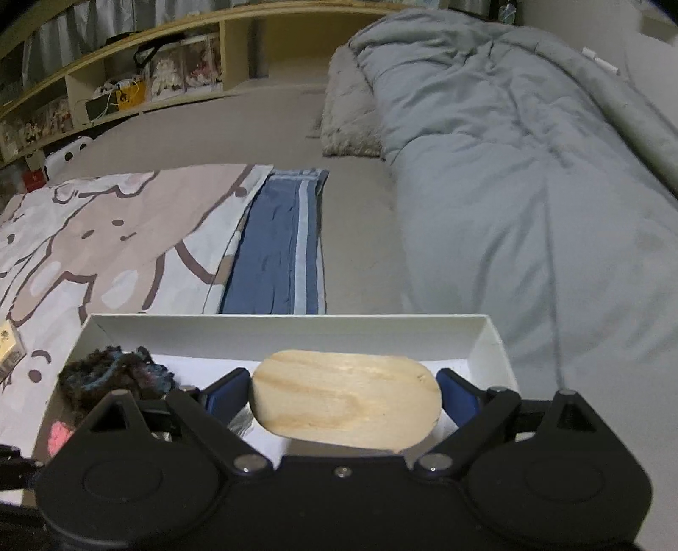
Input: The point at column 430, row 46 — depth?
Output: Close to 16.7 inches.
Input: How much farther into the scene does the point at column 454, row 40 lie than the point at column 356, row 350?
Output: It's 7.6 inches farther away.
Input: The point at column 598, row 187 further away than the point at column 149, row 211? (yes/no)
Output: No.
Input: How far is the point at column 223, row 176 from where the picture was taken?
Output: 16.3 inches from the camera.
